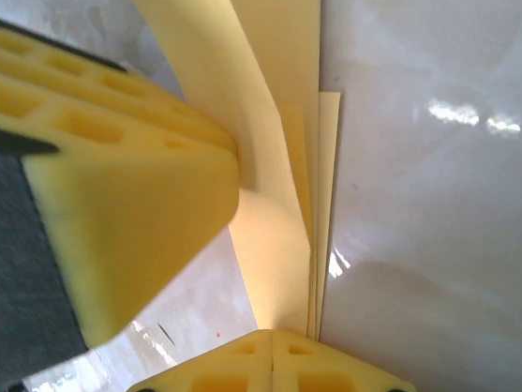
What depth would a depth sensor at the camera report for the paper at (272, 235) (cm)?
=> 8.4
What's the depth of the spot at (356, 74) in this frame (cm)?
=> 6.9
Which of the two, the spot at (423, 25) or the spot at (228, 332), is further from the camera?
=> spot at (228, 332)
